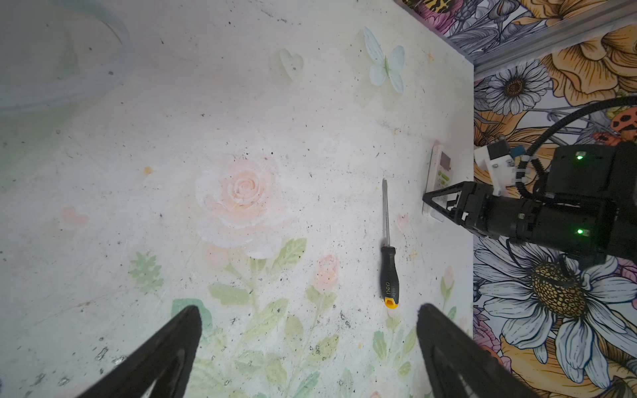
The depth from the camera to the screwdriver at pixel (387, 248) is 36 centimetres.
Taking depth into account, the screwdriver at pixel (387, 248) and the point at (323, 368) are 18 centimetres apart.
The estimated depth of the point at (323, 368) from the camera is 29 centimetres.
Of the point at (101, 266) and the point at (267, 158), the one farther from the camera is the point at (267, 158).
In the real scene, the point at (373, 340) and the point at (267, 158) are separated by 30 centimetres, point to point.
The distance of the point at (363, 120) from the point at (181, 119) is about 24 centimetres.
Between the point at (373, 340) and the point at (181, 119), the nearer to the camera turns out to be the point at (181, 119).
